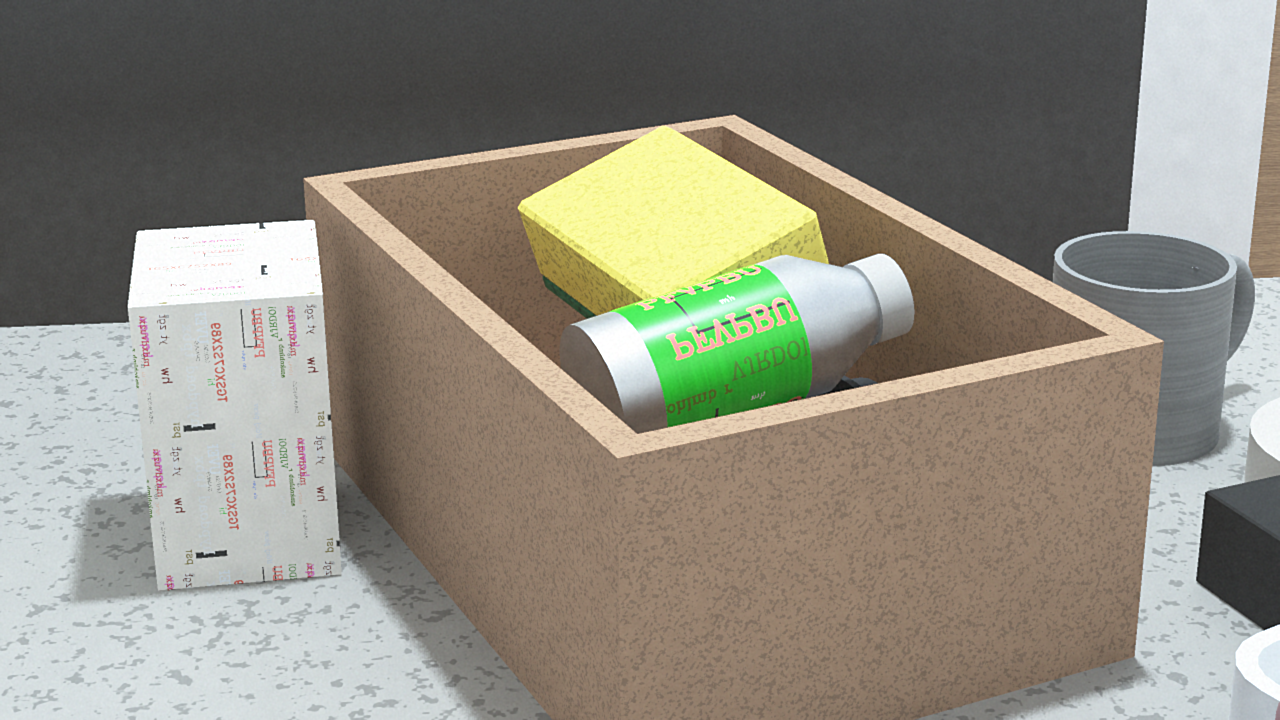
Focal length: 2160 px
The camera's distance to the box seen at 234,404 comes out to 0.79 m.
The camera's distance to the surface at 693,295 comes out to 0.73 m.
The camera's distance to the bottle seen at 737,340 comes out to 0.72 m.
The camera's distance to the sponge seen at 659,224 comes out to 0.80 m.
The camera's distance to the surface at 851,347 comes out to 0.74 m.
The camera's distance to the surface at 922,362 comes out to 0.83 m.
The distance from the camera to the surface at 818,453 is 0.67 m.
